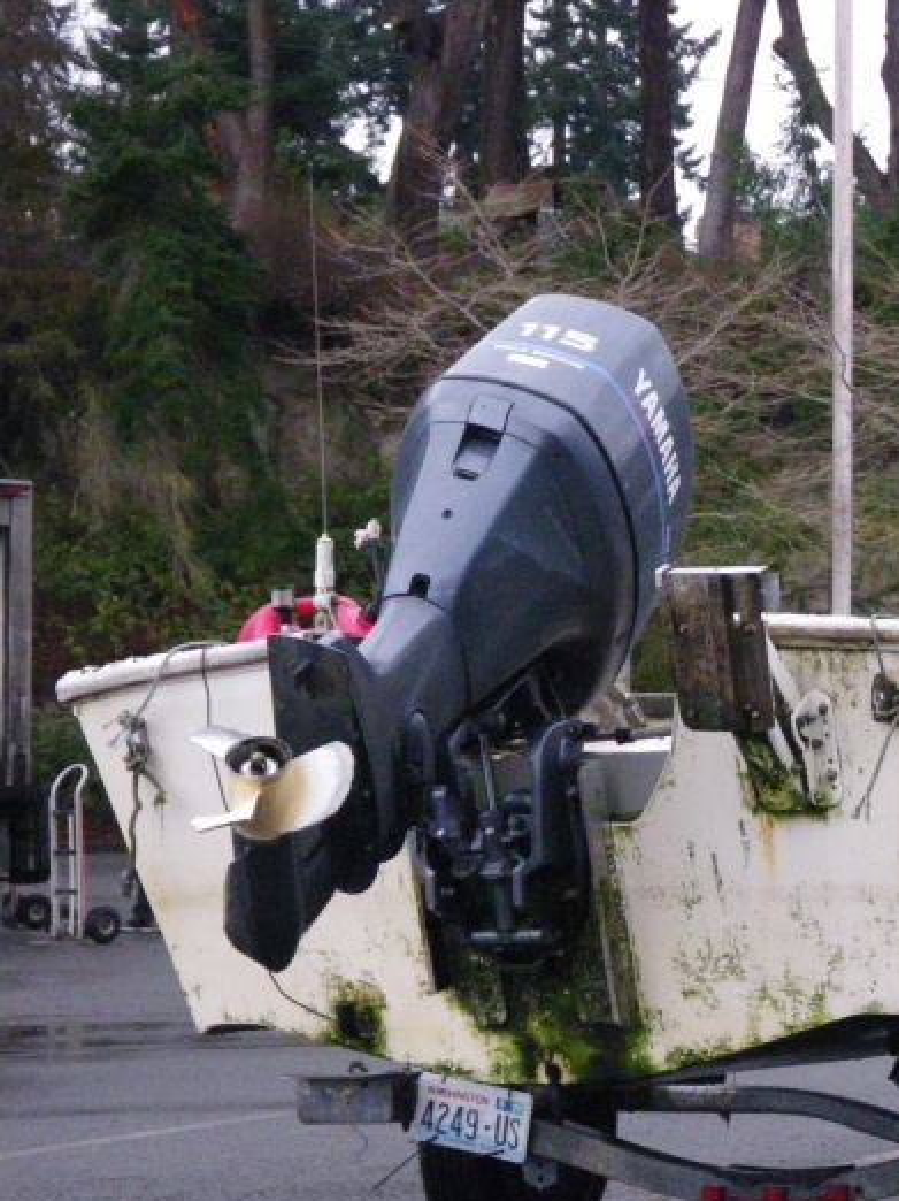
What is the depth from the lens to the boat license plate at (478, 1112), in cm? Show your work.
Edges: (415, 1107), (530, 1129)
True size across the line of sight ~ 26.3 cm
Size in pixels = sqrt((530 - 415)**2 + (1129 - 1107)**2) = 117 px
Focal length ~ 4090 px
Depth = focal length * true size / size in pixels = 4090 * 26.3 / 117 = 919.4 cm
